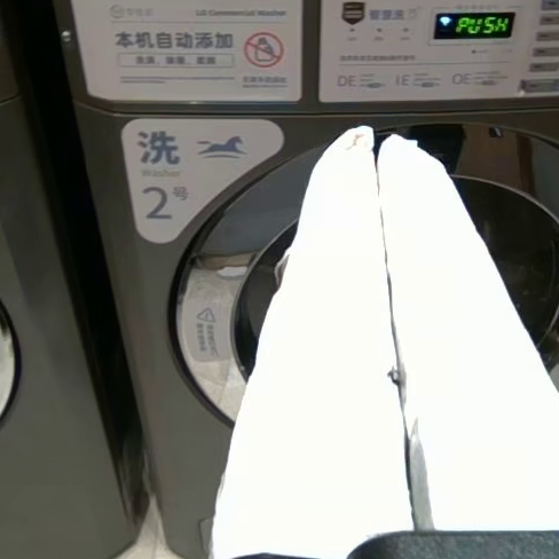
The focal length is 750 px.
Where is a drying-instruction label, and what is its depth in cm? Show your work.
Pixel: (181, 45)
Opposite edges: (78, 42), (300, 47)
Size in pixels = sqrt((300 - 78)^2 + (47 - 42)^2) = 222 px
Actual size ≈ 18.9 cm
Distance = focal length * actual size / size in pixels = 750 * 18.9 / 222 = 63.9 cm
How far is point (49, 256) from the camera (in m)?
0.82
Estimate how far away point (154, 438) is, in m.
1.02
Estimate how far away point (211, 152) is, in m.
0.71
